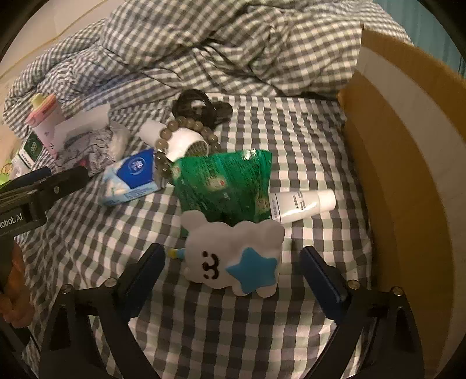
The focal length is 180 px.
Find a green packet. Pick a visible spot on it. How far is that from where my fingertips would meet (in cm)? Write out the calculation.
Where the fingertips would meet: at (234, 245), depth: about 12.9 cm
Green packet: at (227, 186), depth: about 12.9 cm
Forward = object depth - fingertip depth = 12.9 - 12.9 = 0.0 cm
Right of the fingertips: about -0.5 cm
Down from the fingertips: about -4.3 cm
Distance = sqrt(forward^2 + right^2 + down^2) = sqrt(0.0^2 + (-0.5)^2 + (-4.3)^2) = 4.3 cm
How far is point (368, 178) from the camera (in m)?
0.13
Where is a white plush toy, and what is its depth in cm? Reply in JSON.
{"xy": [220, 255], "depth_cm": 9.3}
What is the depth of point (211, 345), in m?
0.09
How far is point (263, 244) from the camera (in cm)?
9.1
